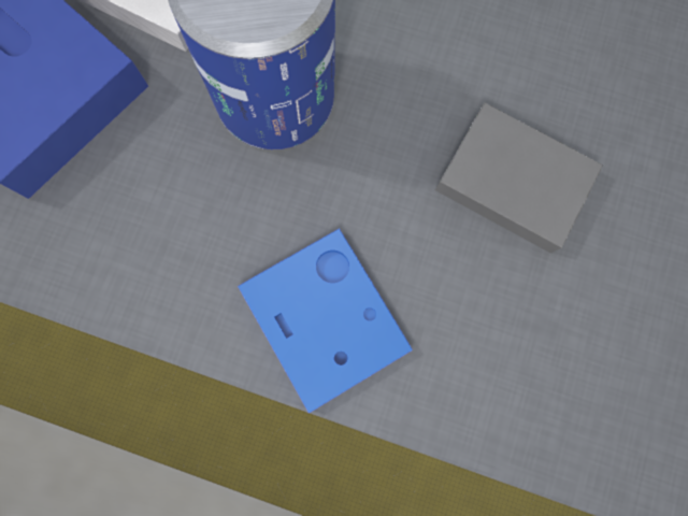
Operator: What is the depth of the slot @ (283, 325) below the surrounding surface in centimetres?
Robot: About 0.6 centimetres.
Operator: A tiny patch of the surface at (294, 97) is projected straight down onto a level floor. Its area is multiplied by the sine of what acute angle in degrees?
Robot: About 0 deg.
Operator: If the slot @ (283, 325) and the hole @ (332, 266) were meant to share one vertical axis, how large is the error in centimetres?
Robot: About 4.4 centimetres.
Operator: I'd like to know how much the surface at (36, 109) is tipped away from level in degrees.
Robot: About 0 deg.
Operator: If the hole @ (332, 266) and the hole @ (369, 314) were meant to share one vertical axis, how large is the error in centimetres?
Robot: About 3.5 centimetres.
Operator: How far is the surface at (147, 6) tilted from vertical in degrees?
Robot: About 90 deg.
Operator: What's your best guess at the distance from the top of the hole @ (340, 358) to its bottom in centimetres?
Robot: About 0.8 centimetres.
